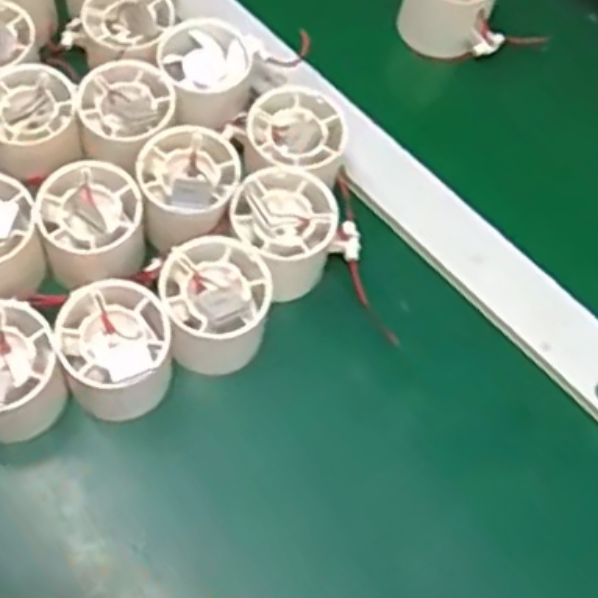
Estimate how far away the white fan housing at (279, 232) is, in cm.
47.2
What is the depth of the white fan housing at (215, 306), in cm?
45.2
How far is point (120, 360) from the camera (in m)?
0.417
